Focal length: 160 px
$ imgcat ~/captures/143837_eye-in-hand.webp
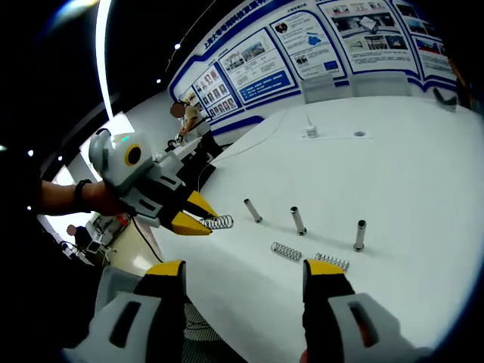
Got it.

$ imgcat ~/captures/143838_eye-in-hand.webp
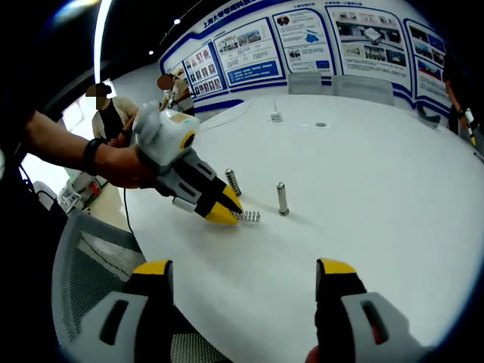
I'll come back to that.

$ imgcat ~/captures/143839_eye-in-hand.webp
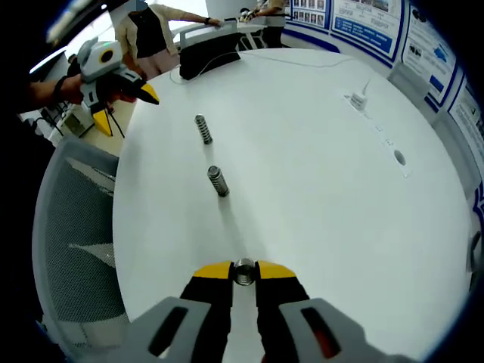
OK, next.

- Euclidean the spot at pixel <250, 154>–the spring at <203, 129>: 0.085 m
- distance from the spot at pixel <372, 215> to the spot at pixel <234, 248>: 0.211 m
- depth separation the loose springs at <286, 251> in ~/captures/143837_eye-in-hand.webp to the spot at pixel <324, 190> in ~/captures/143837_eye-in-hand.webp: 0.067 m
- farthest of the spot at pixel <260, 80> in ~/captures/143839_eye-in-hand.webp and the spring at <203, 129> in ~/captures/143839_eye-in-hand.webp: the spot at pixel <260, 80> in ~/captures/143839_eye-in-hand.webp
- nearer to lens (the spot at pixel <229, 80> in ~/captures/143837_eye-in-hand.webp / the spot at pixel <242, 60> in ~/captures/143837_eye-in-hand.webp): the spot at pixel <242, 60> in ~/captures/143837_eye-in-hand.webp
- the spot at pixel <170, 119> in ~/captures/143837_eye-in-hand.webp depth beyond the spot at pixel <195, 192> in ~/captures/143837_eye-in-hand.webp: 3.916 m
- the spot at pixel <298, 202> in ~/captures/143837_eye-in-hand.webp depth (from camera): 0.313 m
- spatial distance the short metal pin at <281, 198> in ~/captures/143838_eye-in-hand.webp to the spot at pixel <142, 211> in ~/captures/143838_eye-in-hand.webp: 0.354 m
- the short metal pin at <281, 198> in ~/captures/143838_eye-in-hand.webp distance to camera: 0.223 m
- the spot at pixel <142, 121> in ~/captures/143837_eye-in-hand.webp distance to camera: 3.592 m
